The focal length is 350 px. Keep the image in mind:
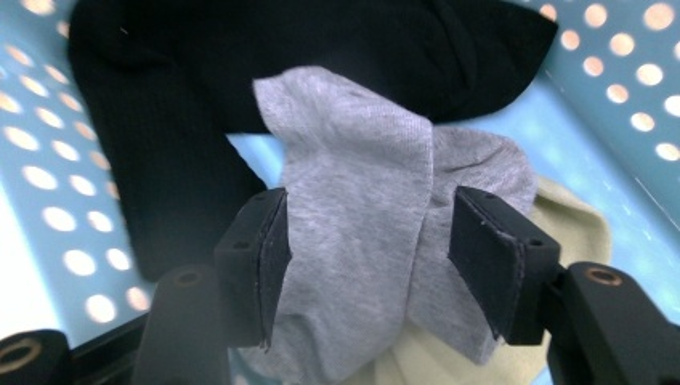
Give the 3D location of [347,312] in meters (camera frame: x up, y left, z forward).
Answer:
(-0.043, -0.003, 0.125)

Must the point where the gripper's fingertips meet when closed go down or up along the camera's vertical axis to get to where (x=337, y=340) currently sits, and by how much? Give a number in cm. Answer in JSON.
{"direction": "down", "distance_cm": 4.6}

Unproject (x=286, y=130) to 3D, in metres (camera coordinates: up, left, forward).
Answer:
(0.024, 0.020, 0.131)

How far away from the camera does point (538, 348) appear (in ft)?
0.45

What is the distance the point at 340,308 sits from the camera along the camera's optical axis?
12.6 centimetres

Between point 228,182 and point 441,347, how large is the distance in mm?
114

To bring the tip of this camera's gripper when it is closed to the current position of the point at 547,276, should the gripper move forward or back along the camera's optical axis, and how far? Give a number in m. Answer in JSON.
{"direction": "back", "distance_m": 0.044}

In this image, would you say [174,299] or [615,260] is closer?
[174,299]

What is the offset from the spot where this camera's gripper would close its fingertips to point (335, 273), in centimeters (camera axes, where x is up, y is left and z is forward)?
(-2.1, 1.0, 1.6)

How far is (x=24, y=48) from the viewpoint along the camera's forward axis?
0.449ft

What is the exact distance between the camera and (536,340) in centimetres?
7.2

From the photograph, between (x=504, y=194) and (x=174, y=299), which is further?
(x=504, y=194)

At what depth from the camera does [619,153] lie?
156mm

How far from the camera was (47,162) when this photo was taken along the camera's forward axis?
0.366ft

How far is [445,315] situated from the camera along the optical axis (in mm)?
101

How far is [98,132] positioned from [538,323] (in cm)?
16.8

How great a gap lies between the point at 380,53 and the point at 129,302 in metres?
0.14

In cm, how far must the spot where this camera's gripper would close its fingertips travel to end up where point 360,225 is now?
1.8

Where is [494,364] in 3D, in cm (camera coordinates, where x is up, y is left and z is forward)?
(-6.8, -6.2, 13.6)

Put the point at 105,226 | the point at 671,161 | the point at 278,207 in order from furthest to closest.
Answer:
the point at 671,161 > the point at 105,226 > the point at 278,207

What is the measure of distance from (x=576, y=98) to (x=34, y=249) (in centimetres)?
21.0

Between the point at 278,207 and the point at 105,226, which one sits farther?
the point at 105,226

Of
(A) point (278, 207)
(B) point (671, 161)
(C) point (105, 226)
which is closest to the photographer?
(A) point (278, 207)

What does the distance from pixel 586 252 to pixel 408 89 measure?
10.2 centimetres

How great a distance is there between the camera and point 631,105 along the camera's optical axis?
0.461ft

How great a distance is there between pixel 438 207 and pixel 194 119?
118 mm

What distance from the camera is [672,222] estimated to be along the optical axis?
152 mm
